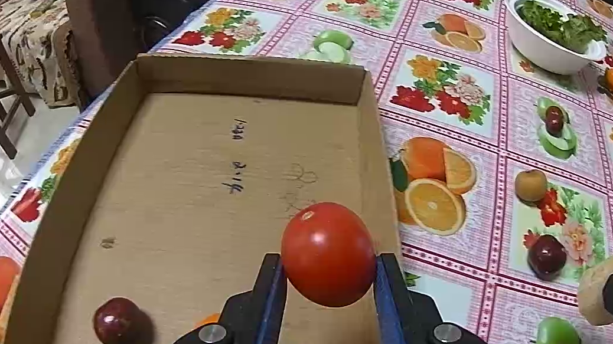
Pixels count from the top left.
Prompt: If the red tomato seen at (328,253) tows the dark red fruit seen at (121,321) behind it, which way is the pair heading in the image, right or left?
[a] left
[b] right
Response: b

Prompt: After applying np.flipud to the image, which would appear lower, the red tomato seen at (328,253) or the dark red fruit seen at (121,321)?
[a] the dark red fruit
[b] the red tomato
Response: b

Prompt: A horizontal scan of the image sees the dark red fruit seen at (121,321) before the red tomato seen at (328,253). At which edge, right or left, does the scan finish?
[a] right
[b] left
Response: a

